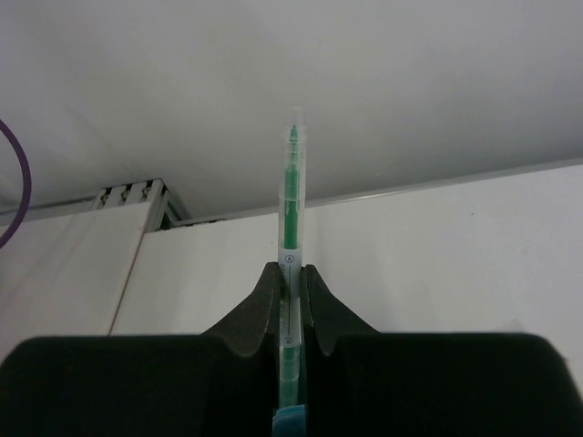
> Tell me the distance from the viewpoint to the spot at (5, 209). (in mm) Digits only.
510
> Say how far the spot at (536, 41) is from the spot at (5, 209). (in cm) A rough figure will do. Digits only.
70
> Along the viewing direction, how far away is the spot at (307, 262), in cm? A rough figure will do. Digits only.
34
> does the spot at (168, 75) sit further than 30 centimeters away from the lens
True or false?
true
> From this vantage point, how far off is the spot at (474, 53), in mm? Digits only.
364
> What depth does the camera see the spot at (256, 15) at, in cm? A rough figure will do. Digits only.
34
